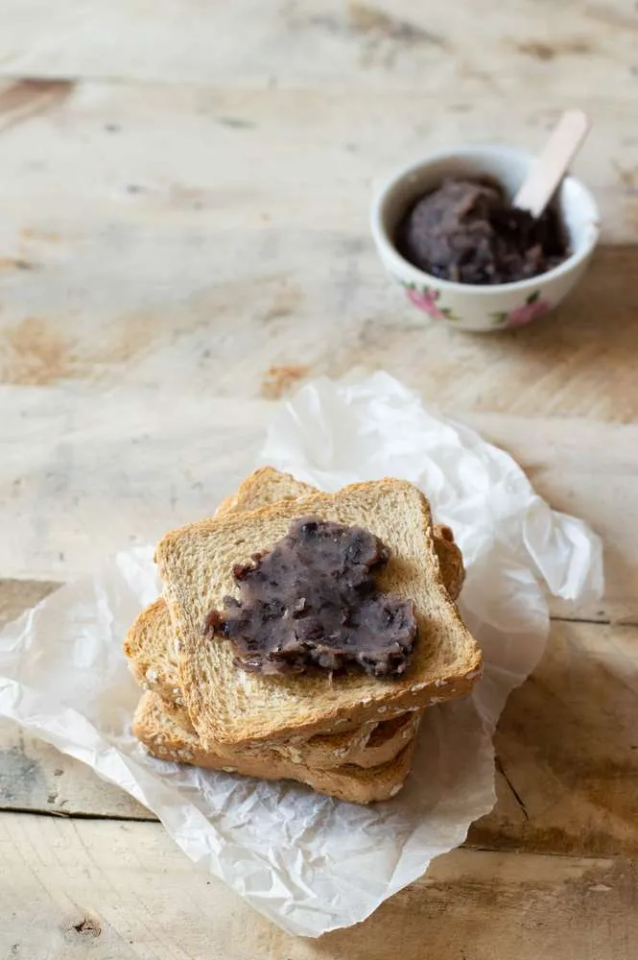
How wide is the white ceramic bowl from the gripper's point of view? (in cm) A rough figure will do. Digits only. 10
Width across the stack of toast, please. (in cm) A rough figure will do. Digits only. 13
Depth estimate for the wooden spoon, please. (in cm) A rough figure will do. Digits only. 74
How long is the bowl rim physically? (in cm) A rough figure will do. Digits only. 10
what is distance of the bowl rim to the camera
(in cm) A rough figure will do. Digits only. 71
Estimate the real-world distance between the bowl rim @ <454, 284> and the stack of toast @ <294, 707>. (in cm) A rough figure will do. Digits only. 22
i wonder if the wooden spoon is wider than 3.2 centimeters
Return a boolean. false
